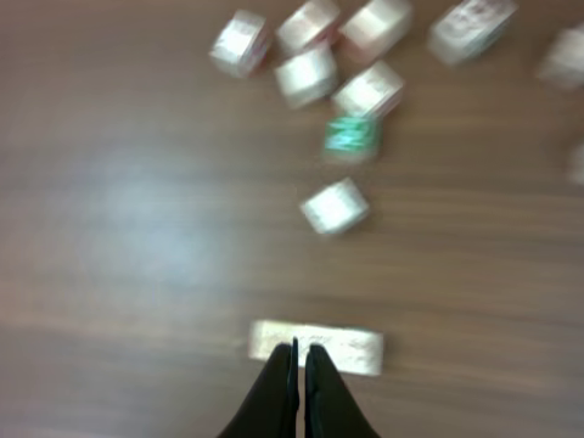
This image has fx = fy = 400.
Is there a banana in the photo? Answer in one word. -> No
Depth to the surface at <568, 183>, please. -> Close to 30.5 cm.
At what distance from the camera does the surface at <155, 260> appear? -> It's 36.6 cm away.
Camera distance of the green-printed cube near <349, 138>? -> Depth: 31.7 cm.
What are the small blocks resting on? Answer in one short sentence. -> The small blocks are resting on a brown surface.
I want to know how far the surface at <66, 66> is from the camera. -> Somewhere near 42.7 cm.
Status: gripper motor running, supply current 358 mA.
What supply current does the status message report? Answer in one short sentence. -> The reported supply current is 358 mA.
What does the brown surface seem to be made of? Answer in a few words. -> Wood or wood-look material
